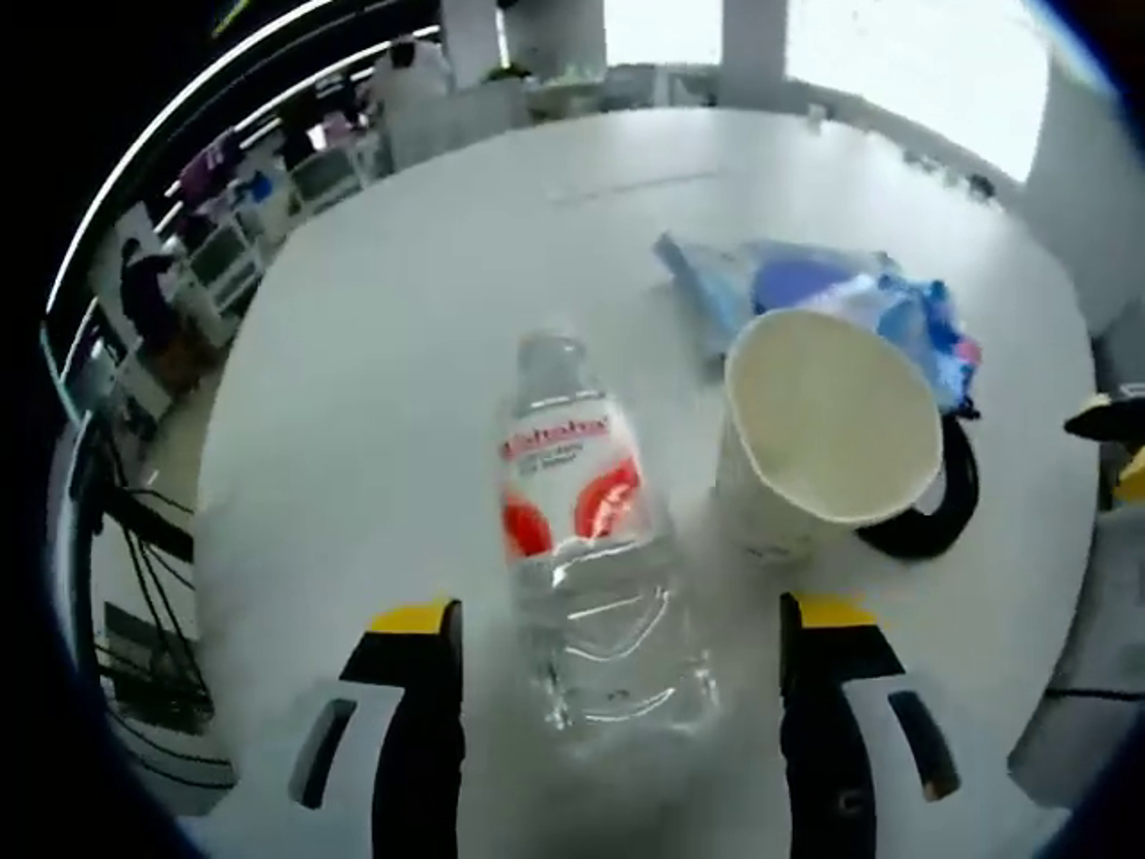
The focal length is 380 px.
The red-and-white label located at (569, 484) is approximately 42 millimeters in width.
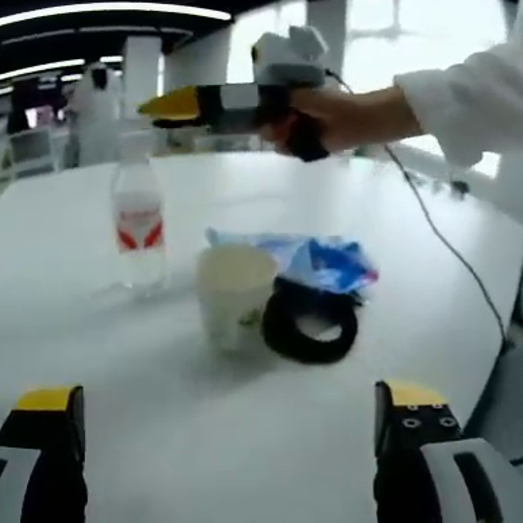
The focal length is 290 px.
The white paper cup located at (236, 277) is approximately 54 millimeters in width.
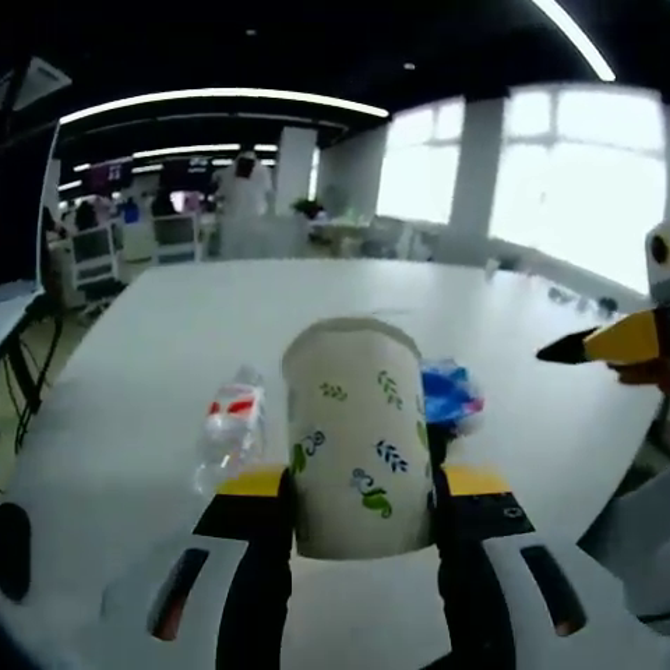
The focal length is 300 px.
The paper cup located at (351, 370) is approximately 47 millimeters in width.
